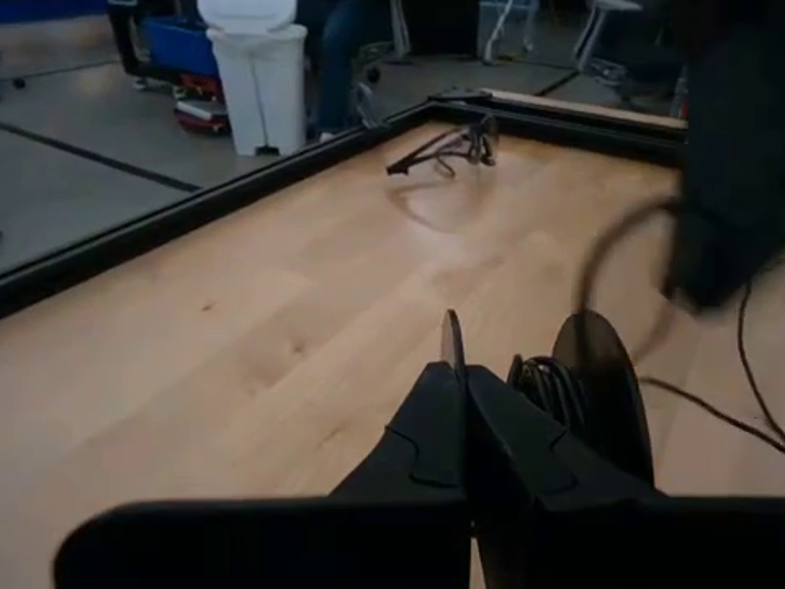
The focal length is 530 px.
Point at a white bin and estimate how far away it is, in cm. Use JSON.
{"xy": [259, 58], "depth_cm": 242.9}
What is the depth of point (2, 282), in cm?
30.5
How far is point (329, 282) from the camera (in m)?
0.344
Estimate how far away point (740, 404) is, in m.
0.260
